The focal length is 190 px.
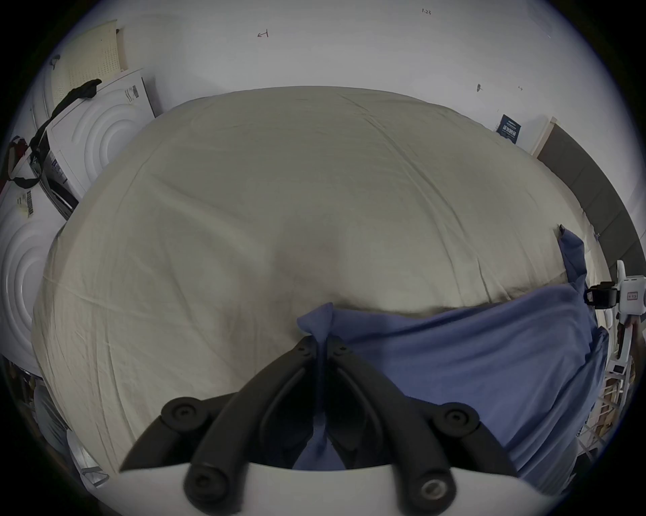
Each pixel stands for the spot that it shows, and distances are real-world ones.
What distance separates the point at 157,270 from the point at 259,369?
130 mm

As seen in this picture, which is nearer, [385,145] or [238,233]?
[238,233]

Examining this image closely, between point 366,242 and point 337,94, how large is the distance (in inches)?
21.23

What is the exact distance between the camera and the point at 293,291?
0.416 feet

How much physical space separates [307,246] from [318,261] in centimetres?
1.5

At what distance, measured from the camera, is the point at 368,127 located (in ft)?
0.877

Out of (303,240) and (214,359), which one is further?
(303,240)

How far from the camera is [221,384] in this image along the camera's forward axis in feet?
0.307

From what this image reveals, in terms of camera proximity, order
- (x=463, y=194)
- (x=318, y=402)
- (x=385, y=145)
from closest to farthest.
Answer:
(x=318, y=402) < (x=463, y=194) < (x=385, y=145)

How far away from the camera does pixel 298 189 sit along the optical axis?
0.176m

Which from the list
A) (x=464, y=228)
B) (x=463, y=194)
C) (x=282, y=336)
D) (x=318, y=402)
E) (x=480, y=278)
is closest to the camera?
(x=318, y=402)

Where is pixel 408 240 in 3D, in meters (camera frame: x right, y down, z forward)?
(0.071, -0.016, 0.150)

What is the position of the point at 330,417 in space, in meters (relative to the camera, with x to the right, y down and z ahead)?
(0.004, 0.082, 0.077)

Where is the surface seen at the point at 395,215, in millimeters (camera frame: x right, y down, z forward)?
(65, -40, 164)

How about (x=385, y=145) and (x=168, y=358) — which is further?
(x=385, y=145)

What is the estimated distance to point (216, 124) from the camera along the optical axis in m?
0.289

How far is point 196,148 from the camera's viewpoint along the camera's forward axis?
23.4 centimetres

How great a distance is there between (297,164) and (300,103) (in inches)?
11.43

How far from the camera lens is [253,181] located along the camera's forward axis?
0.183 meters

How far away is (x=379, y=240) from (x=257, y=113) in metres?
0.375

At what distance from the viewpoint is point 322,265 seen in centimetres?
13.7

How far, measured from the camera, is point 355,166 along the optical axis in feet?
0.656

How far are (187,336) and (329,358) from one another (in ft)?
0.339
